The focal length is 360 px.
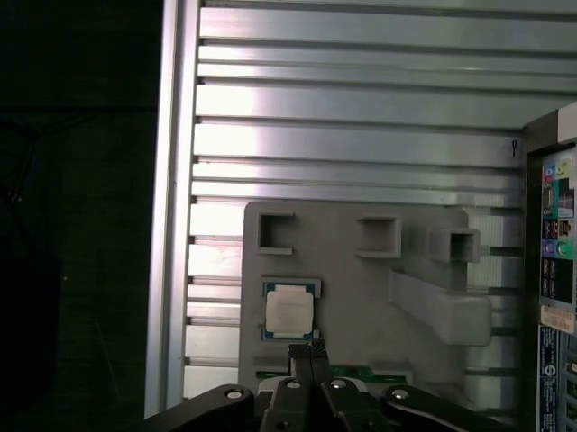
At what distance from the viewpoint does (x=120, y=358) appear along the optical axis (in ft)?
3.920

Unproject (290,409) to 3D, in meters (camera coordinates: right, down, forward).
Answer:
(0.001, 0.050, 0.094)

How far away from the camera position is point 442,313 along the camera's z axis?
20.9 cm

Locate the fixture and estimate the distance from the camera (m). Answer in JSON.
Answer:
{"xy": [361, 296], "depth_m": 0.344}

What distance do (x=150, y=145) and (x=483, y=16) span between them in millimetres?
1081

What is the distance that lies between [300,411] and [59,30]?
1.533 meters

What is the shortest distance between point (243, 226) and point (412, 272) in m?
0.169

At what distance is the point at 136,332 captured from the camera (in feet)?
3.922

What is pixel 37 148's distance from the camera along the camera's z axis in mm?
1213

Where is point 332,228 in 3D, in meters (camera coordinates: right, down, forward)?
(0.044, 0.008, 0.346)

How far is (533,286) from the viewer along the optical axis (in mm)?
334

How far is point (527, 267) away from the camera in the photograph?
33.5 cm

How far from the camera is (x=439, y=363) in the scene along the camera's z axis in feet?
1.123

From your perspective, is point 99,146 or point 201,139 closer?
point 201,139

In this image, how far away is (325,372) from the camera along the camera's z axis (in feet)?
0.420

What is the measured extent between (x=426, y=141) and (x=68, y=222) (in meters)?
1.230

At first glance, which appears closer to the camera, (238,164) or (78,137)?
(238,164)
